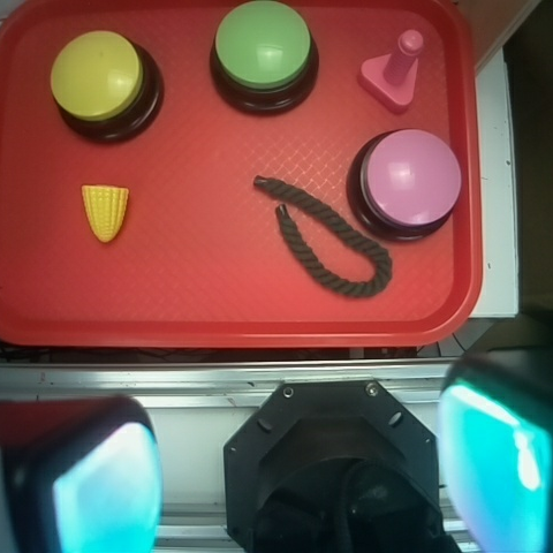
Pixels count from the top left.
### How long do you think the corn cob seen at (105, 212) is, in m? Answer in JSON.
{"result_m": 0.043}

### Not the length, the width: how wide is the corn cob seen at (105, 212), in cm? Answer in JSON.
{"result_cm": 2.8}

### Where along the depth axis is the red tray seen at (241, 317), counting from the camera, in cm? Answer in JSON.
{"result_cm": 30.3}

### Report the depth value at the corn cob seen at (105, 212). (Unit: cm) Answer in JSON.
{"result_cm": 28.4}

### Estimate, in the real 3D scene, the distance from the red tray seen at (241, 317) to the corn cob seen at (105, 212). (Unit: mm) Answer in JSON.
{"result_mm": 131}

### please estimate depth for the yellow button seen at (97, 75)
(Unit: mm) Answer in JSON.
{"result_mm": 270}

